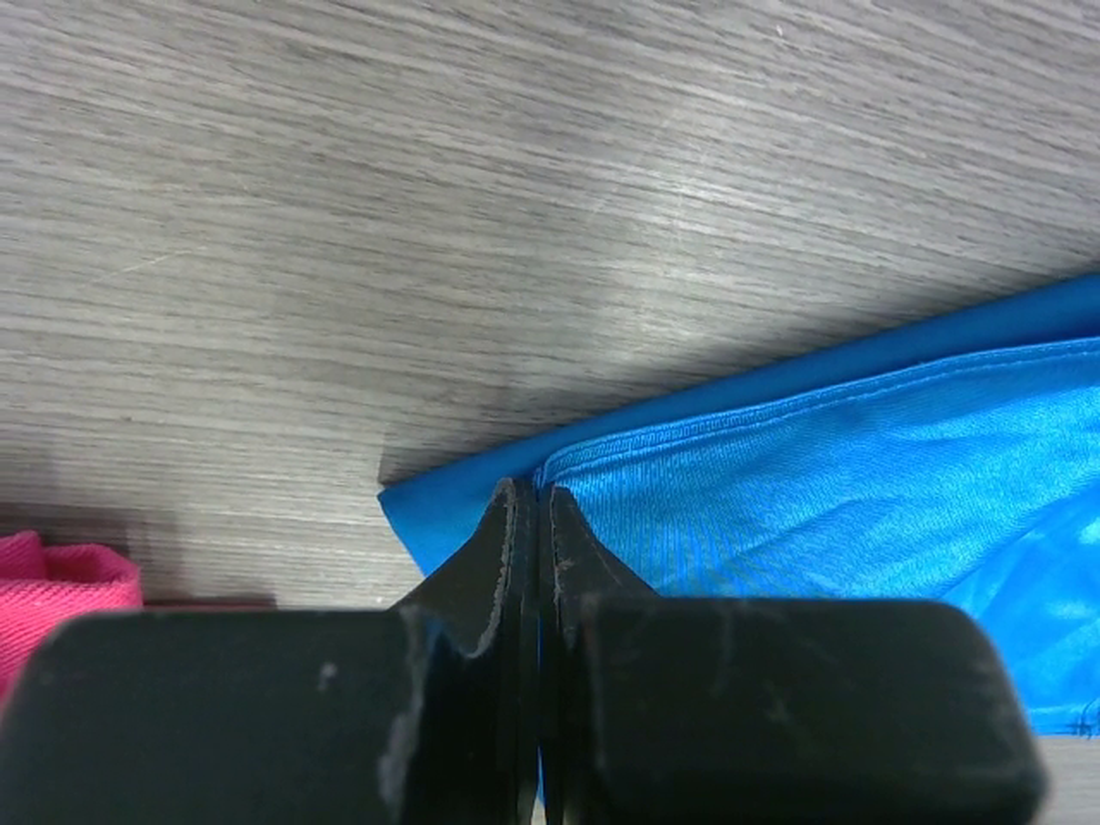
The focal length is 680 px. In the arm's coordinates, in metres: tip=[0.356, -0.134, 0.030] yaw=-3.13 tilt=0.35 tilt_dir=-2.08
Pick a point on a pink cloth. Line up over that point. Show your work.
Pink cloth: at (52, 585)
Going straight down, the gripper lands at: (526, 461)
Offset right in the image ≈ -0.101 m
Offset up in the image ≈ -0.009 m
Image right, in the arm's axes = (cos(yaw), sin(yaw)) = (cos(-3.13), sin(-3.13)) = (-1.000, -0.012)
Image up, in the arm's axes = (-sin(yaw), cos(yaw)) = (0.012, -1.000)
Move = offset right * image right + offset up * image up = -0.101 * (-1.000, -0.012) + (-0.009) * (0.012, -1.000) = (0.101, 0.010) m
Target = tip + move = (0.356, -0.134) + (0.101, 0.010) = (0.457, -0.124) m
Distance to move = sqrt(0.101^2 + 0.010^2) = 0.101 m
Lined up to begin with (within 0.02 m)? 0.101 >= 0.02, so no
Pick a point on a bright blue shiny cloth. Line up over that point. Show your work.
Bright blue shiny cloth: at (918, 459)
Going straight down, the gripper lands at: (526, 461)
Offset right in the image ≈ 0.110 m
Offset up in the image ≈ -0.014 m
Image right, in the arm's axes = (cos(yaw), sin(yaw)) = (cos(-3.13), sin(-3.13)) = (-1.000, -0.012)
Image up, in the arm's axes = (-sin(yaw), cos(yaw)) = (0.012, -1.000)
Move = offset right * image right + offset up * image up = 0.110 * (-1.000, -0.012) + (-0.014) * (0.012, -1.000) = (-0.110, 0.013) m
Target = tip + move = (0.356, -0.134) + (-0.110, 0.013) = (0.246, -0.121) m
Distance to move = sqrt((-0.110)^2 + 0.013^2) = 0.111 m
Lined up to begin with (within 0.02 m)? 0.111 >= 0.02, so no
